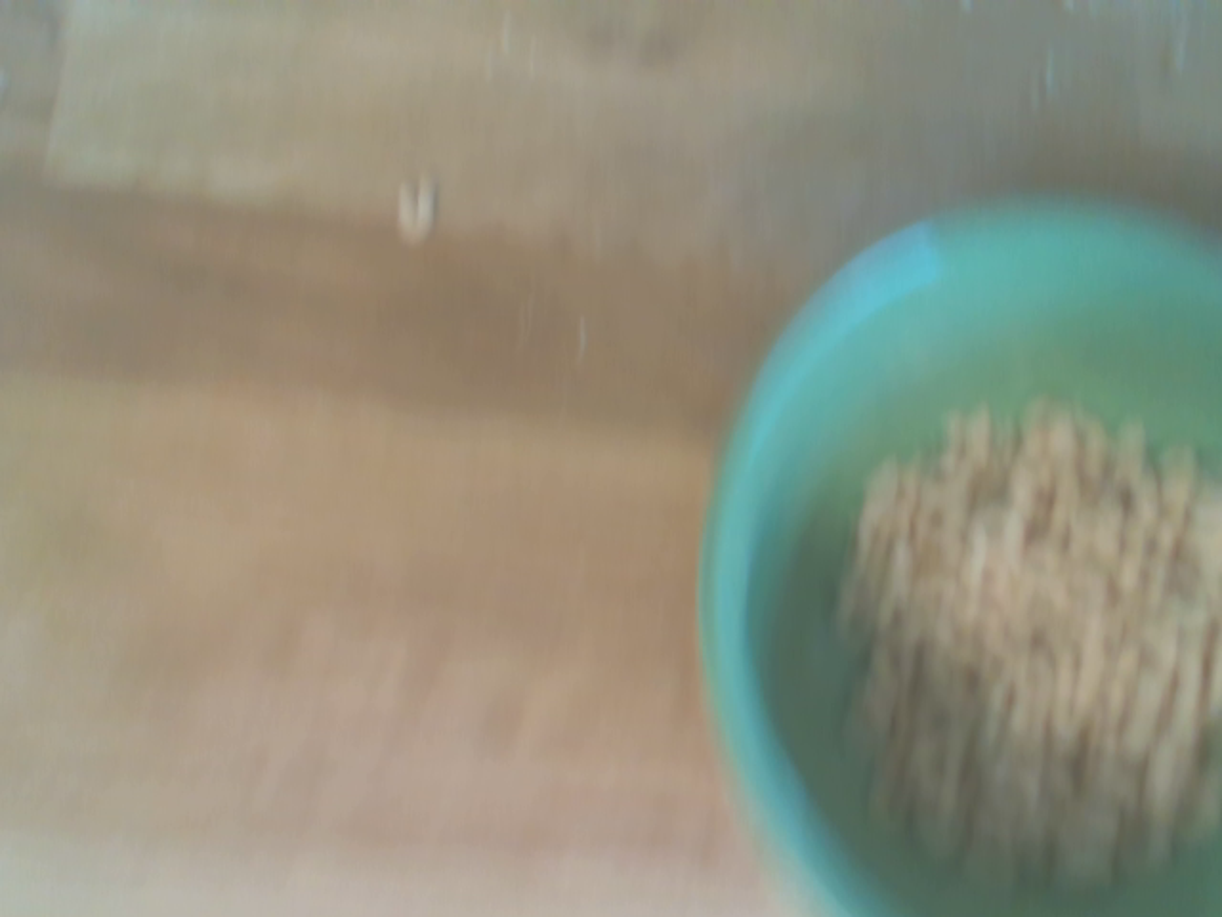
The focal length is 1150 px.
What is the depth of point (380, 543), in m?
0.274
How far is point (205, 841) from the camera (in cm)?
25.0
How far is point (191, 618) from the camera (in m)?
0.262
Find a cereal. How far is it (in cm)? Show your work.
Location: (1041, 633)
Edges: (1031, 407), (1031, 879)
Size in pixels = 879 - 407 = 472 px
True size ~ 11.0 cm
Distance = focal length * true size / size in pixels = 1150 * 11.0 / 472 = 26.8 cm
